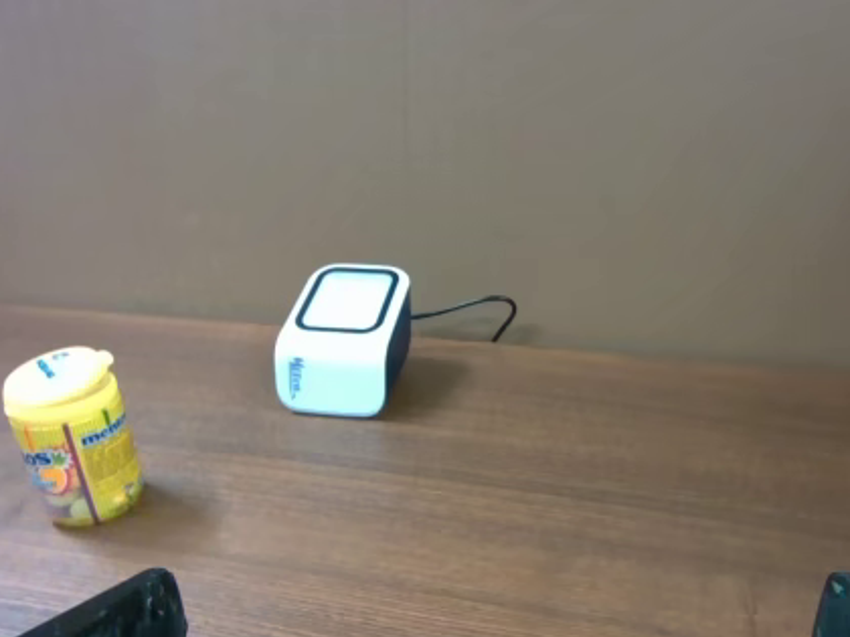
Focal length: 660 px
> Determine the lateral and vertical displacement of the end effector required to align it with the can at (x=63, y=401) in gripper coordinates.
left: 244 mm; down: 99 mm
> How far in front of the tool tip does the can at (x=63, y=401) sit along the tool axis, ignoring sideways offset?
247 mm
